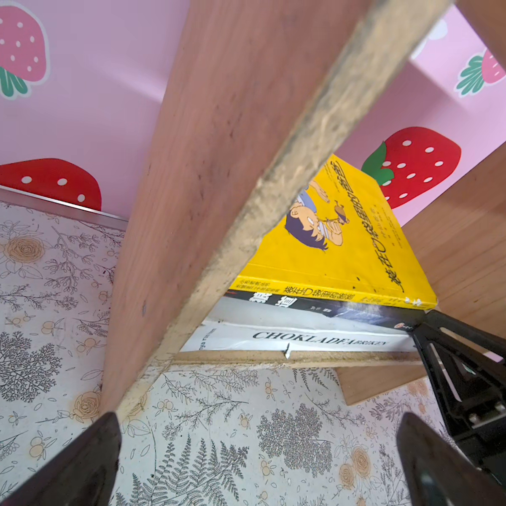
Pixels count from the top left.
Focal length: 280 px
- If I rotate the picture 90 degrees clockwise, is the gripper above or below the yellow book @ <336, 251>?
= above
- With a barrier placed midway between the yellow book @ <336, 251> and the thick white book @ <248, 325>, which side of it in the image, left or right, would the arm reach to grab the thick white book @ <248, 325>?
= left
